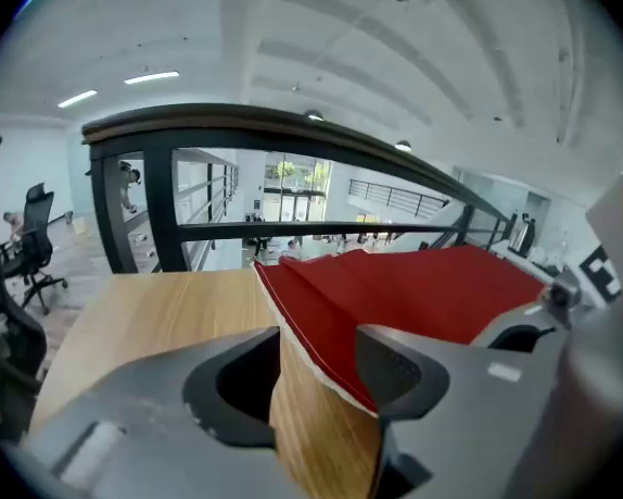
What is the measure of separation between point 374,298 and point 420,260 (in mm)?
253

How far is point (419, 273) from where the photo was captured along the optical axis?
1.045 feet

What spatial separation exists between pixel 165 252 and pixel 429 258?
2.167 ft

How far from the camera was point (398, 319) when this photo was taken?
0.19 m

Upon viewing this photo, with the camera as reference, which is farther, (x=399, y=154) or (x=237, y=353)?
(x=399, y=154)

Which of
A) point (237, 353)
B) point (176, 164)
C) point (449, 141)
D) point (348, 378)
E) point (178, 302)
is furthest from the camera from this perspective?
point (449, 141)

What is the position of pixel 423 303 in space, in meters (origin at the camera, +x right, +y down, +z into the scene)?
(0.177, 0.087, 0.224)

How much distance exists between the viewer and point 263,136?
0.25 m

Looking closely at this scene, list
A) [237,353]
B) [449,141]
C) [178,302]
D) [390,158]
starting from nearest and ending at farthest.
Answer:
[237,353] → [178,302] → [390,158] → [449,141]

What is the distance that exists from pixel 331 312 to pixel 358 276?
112 millimetres

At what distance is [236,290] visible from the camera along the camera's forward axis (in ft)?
0.69

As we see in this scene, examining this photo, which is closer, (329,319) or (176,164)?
(329,319)

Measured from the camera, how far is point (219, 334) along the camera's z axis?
0.486 ft

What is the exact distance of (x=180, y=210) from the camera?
0.29m

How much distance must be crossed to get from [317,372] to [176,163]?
399 mm

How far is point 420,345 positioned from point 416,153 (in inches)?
277.06

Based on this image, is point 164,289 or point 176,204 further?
point 176,204

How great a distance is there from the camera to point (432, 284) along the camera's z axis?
282 millimetres

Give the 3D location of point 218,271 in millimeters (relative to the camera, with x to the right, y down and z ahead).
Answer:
(-148, 35, 242)

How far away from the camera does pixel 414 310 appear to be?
20.9 centimetres

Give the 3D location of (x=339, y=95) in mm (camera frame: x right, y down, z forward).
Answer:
(792, -4476, 3671)

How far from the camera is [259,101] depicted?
4183 mm

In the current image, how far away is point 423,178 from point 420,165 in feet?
0.17
